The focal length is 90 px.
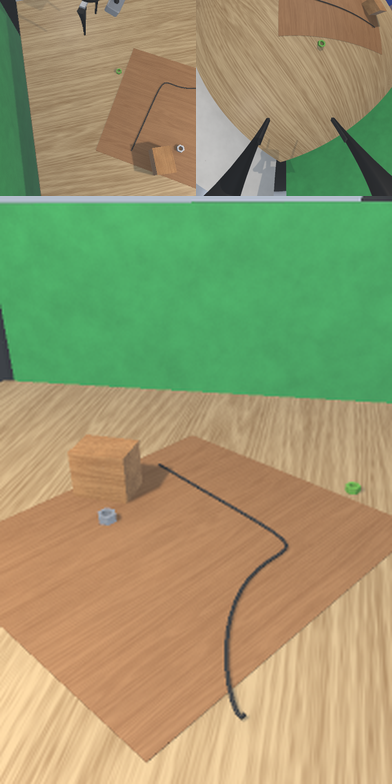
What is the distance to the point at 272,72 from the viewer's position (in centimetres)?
19.2

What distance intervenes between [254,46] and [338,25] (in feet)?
0.715

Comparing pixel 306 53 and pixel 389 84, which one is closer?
pixel 306 53

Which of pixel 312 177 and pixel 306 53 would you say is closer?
pixel 306 53

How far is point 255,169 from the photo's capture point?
0.749 feet

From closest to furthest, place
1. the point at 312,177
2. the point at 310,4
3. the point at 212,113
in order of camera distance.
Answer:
1. the point at 310,4
2. the point at 212,113
3. the point at 312,177

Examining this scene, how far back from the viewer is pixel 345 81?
0.686 feet

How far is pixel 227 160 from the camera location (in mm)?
162

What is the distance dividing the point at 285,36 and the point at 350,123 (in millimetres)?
334

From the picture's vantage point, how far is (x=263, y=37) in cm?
16.1

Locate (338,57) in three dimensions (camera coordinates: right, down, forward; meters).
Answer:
(0.110, -0.099, 0.187)

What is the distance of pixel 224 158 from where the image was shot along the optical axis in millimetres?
160

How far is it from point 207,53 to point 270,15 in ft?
0.717

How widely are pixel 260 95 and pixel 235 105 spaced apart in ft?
0.297

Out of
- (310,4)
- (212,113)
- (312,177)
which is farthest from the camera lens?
(312,177)

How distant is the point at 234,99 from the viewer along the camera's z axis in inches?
8.21

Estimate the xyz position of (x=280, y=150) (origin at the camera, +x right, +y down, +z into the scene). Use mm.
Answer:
(-48, 193, 286)

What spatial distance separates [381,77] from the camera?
0.210m

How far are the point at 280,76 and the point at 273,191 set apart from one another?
0.411 metres

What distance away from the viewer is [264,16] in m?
0.140

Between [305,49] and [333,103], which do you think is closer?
[305,49]

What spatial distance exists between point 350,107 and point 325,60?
0.167 m

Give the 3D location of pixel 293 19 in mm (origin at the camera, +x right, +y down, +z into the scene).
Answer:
(0, -181, 148)
